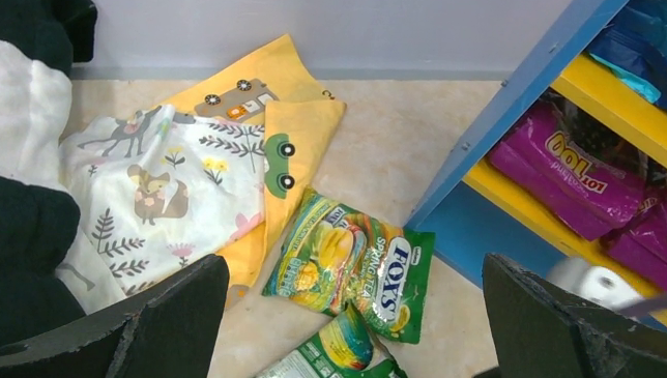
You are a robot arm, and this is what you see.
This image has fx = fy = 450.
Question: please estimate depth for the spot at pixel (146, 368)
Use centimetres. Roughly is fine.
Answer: 9cm.

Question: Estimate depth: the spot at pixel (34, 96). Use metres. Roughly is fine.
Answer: 0.39m.

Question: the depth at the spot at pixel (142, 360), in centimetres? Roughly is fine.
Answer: 9cm.

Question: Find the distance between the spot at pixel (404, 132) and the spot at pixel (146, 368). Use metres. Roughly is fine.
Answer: 0.58m.

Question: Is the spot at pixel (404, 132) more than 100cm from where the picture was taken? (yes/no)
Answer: No.

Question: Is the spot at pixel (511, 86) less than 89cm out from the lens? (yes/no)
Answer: Yes.

